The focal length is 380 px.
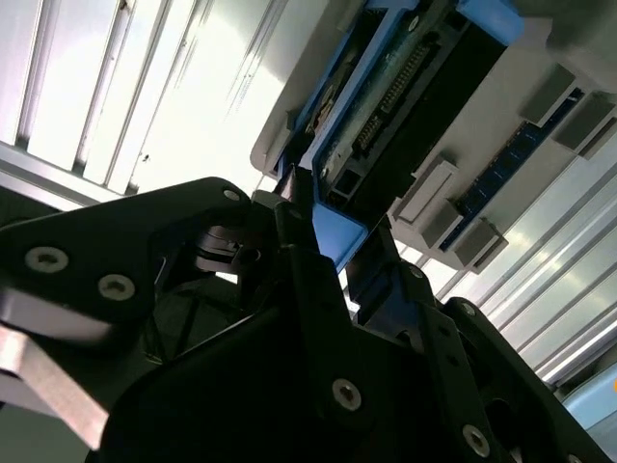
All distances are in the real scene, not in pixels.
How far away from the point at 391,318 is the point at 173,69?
0.22m

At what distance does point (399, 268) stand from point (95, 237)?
8.5cm

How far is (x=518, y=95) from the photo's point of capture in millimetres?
257

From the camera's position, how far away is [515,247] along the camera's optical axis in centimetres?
33.1

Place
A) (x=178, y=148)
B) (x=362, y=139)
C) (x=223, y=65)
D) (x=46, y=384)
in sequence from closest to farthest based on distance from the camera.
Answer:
(x=46, y=384), (x=362, y=139), (x=223, y=65), (x=178, y=148)

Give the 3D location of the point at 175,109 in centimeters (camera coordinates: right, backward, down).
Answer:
(-9.1, -26.5, -8.3)

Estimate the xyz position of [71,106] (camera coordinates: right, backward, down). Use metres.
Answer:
(-0.162, -0.261, -0.085)

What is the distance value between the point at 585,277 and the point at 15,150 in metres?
0.48

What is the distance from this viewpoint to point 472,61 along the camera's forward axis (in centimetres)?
10.1

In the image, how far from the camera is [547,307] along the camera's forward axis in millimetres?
366

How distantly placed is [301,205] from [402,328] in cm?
4.7

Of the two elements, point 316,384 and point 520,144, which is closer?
point 316,384

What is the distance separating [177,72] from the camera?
0.25m

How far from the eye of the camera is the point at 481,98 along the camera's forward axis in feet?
0.84

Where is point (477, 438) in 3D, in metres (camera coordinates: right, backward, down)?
(0.031, -0.068, 0.037)

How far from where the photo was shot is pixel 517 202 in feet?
0.99

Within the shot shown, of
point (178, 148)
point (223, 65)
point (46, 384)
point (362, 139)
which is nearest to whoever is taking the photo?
point (46, 384)

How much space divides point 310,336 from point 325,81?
186 millimetres

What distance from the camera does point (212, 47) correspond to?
24.5 cm

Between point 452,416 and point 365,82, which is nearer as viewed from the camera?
point 452,416

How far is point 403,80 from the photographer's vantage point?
11.0 centimetres

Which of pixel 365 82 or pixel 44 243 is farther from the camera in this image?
pixel 365 82

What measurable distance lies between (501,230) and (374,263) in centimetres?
23.3
